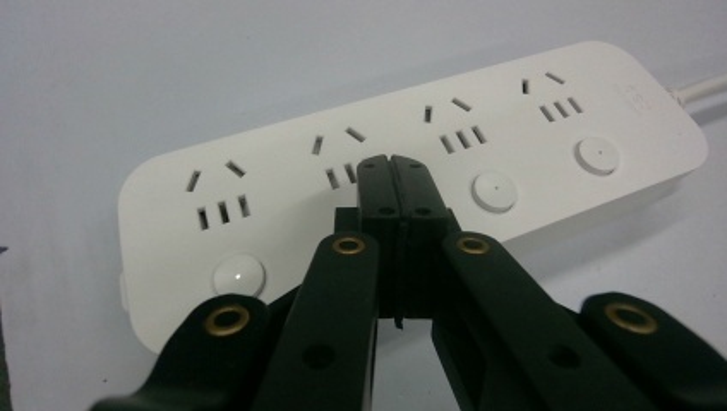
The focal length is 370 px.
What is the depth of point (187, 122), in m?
0.173
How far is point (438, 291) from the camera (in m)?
0.079
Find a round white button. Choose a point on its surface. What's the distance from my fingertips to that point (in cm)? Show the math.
Where the fingertips would meet: at (396, 212), depth ≈ 11.2 cm
Round white button: at (494, 189), depth ≈ 12.2 cm
Forward = object depth − fingertip depth = 12.2 − 11.2 = 1.0 cm
Right of the fingertips ≈ 3.3 cm
Down from the fingertips ≈ -0.7 cm
Total distance = √(forward² + right² + down²) = √(1.0² + 3.3² + (-0.7)²) = 3.5 cm
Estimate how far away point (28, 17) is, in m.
0.203
